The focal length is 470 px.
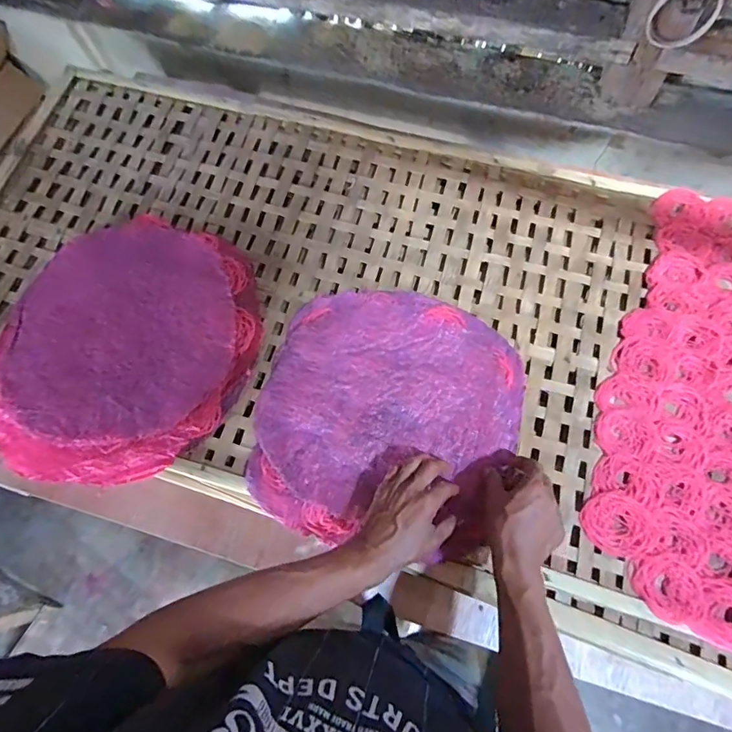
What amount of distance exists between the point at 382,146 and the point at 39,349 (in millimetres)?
601

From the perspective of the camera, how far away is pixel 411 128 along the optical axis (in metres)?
0.86

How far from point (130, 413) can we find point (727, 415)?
770mm

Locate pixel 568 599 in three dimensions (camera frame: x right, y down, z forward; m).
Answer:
(0.242, 0.278, 0.566)

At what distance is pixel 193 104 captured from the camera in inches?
31.79

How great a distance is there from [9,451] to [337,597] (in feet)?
1.55

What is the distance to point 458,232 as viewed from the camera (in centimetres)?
72.7

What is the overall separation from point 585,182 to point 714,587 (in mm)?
579

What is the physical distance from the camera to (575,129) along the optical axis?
2.580 feet

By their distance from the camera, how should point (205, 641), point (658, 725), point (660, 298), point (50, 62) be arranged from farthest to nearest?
1. point (658, 725)
2. point (50, 62)
3. point (660, 298)
4. point (205, 641)

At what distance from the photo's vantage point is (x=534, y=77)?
805 millimetres

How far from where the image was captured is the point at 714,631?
0.52 metres

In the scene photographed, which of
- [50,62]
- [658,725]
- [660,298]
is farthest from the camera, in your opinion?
[658,725]

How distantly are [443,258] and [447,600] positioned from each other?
1.556ft

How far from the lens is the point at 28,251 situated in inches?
29.03

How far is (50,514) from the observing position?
1.33 m

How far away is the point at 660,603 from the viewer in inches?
21.23

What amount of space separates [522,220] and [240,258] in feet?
1.45

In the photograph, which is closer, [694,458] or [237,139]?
[694,458]

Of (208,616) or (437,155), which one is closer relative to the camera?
(208,616)

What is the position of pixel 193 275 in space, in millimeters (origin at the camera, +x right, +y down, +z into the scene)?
(-252, -134, 692)

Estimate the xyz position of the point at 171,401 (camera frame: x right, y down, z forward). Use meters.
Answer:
(-0.257, 0.046, 0.626)

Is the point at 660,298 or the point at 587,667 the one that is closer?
the point at 587,667
